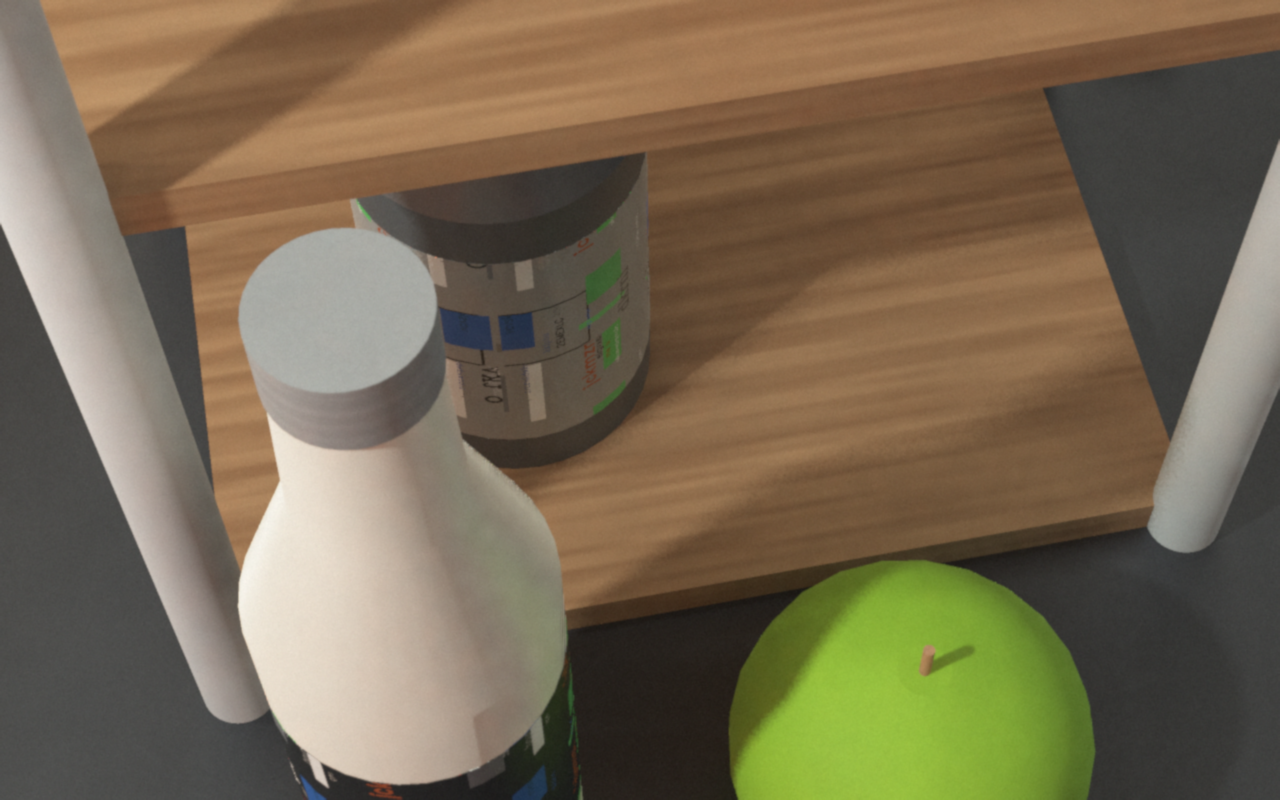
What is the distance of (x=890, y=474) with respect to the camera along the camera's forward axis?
1.927ft

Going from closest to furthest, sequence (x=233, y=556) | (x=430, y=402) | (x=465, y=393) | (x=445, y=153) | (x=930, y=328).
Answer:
(x=430, y=402)
(x=445, y=153)
(x=233, y=556)
(x=465, y=393)
(x=930, y=328)

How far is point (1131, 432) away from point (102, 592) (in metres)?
0.264

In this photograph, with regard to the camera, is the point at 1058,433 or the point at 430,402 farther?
the point at 1058,433

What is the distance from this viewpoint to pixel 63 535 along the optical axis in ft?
1.949

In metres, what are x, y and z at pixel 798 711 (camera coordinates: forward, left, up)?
(0.494, -0.034, -0.066)

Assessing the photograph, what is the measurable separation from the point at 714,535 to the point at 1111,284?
0.427 feet

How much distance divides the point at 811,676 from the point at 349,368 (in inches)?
7.13

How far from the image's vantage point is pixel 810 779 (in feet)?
1.606

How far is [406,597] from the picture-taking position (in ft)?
1.295

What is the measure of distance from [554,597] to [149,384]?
8.7 centimetres

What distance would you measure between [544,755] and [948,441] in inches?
6.95

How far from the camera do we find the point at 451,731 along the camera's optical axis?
0.419 metres

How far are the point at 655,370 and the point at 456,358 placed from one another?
7.4cm

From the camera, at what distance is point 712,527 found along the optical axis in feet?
1.903

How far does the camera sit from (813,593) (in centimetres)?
51.6

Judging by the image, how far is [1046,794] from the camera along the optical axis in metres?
0.490

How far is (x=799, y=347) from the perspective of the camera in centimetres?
60.8

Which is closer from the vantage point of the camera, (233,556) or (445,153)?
(445,153)

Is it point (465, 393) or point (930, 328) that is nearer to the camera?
point (465, 393)

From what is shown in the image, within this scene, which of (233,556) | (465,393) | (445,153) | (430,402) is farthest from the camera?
(465,393)

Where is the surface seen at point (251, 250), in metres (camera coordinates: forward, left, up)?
(0.626, 0.105, 0.040)

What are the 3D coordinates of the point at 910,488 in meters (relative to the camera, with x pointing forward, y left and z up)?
(0.585, -0.068, -0.022)
